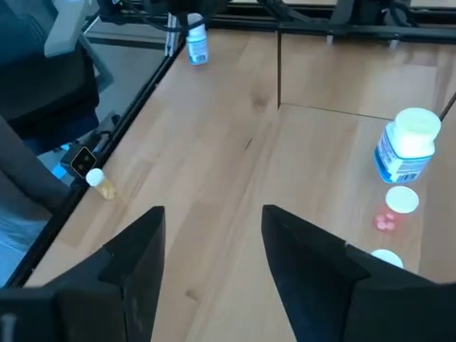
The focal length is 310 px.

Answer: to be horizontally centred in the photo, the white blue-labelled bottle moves left.
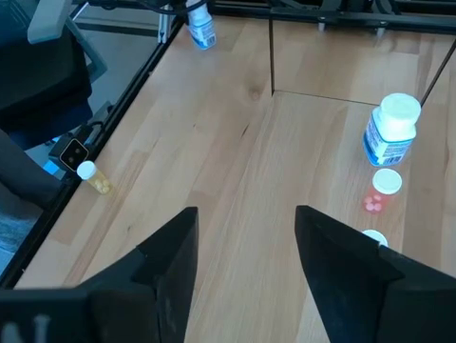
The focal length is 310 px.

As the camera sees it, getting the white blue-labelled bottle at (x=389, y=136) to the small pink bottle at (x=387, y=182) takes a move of 0.017 meters left, 0.049 meters down and 0.026 meters back.
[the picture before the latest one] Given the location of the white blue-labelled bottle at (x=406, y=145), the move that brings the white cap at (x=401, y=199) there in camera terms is 0.019 meters right, 0.053 meters up and 0.020 meters forward.
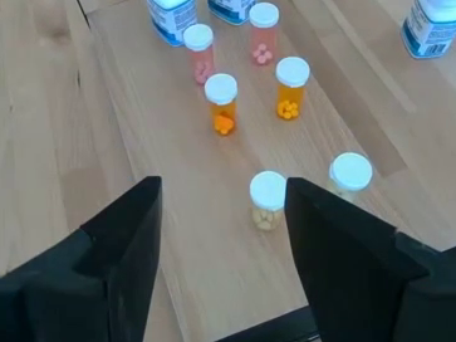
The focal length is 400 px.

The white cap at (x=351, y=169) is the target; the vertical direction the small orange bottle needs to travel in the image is down.
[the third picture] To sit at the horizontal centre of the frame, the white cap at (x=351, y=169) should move left.
